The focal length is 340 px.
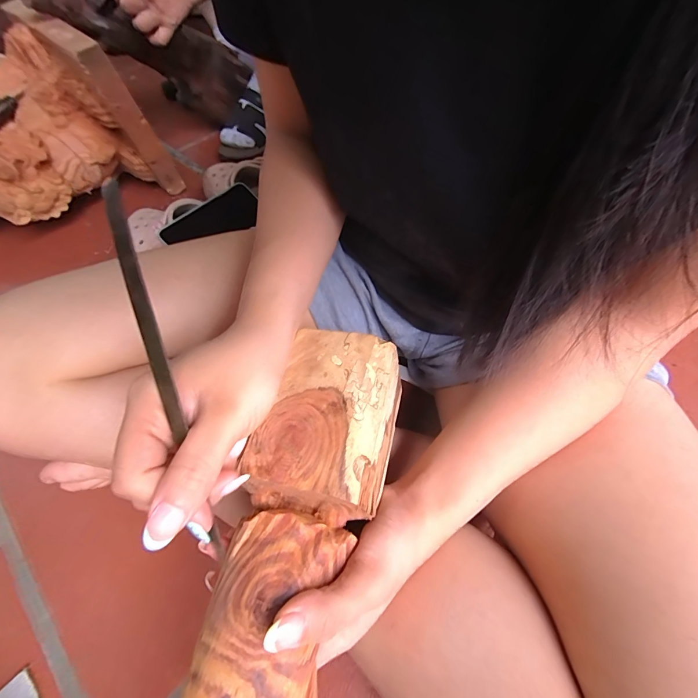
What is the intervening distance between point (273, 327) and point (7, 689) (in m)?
0.406

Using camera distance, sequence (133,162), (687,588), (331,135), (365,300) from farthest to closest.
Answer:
1. (133,162)
2. (365,300)
3. (331,135)
4. (687,588)

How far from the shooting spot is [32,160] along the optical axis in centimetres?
51.1

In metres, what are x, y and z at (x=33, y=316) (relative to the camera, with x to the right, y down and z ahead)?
(-0.224, -0.023, 0.243)

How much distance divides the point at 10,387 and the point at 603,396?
396 millimetres

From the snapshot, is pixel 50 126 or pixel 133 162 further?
pixel 133 162

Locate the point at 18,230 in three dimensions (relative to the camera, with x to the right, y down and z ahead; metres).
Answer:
(-0.603, -0.217, 0.625)

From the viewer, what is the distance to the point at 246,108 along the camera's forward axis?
0.701 m

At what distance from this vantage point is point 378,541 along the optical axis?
7.74 inches

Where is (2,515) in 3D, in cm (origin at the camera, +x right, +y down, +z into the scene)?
(-37.6, 18.1, 37.2)

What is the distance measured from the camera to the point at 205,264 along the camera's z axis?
30.5cm

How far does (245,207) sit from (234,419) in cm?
45.0

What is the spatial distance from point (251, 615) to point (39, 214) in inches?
27.77

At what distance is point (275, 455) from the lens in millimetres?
201

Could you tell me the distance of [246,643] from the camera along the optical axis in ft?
0.505

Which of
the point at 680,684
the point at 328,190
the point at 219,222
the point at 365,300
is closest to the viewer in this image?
the point at 680,684

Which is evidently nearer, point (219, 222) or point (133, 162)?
point (219, 222)

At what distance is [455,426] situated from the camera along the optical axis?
25.1cm

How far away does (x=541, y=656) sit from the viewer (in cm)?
17.8

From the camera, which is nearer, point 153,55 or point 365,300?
point 365,300

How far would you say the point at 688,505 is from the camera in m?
0.193

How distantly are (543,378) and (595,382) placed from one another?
0.033m

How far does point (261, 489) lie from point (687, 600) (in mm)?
223
